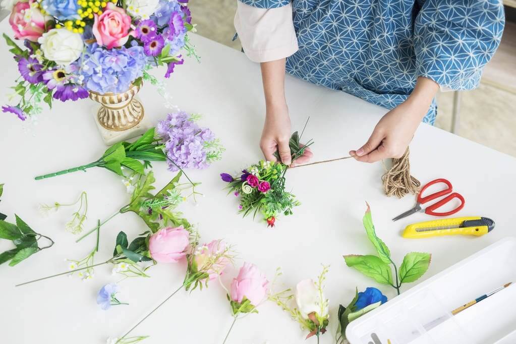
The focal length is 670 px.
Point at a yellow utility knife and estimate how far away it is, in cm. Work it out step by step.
Pixel: (450, 227)
Opposite edges: (403, 231), (494, 224)
Span in the image = √((494 − 403)² + (231 − 224)²) = 91 px
Actual span ≈ 15.9 cm
Distance from the camera = focal length × actual span ÷ span in the image = 670 × 15.9 ÷ 91 = 117.1 cm
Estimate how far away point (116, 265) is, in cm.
114.6
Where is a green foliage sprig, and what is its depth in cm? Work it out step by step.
Pixel: (125, 157)
Opposite edges: (36, 179), (162, 146)
Span in the image = √((162 − 36)² + (179 − 146)²) = 130 px
Actual span ≈ 23.7 cm
Distance from the camera = focal length × actual span ÷ span in the image = 670 × 23.7 ÷ 130 = 122.1 cm
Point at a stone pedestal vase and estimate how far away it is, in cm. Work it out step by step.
Pixel: (119, 115)
Opposite edges: (107, 93), (132, 137)
Span in the image = √((132 − 107)² + (137 − 93)²) = 51 px
Actual span ≈ 9.5 cm
Distance from the camera = focal length × actual span ÷ span in the image = 670 × 9.5 ÷ 51 = 124.8 cm
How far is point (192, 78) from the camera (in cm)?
136.3
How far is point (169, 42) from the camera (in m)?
1.081
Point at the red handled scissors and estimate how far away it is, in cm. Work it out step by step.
Pixel: (436, 204)
Opposite edges: (392, 219), (459, 193)
Span in the image = √((459 − 392)² + (219 − 193)²) = 72 px
Actual span ≈ 12.9 cm
Distance from the camera = focal length × actual span ÷ span in the image = 670 × 12.9 ÷ 72 = 120.0 cm
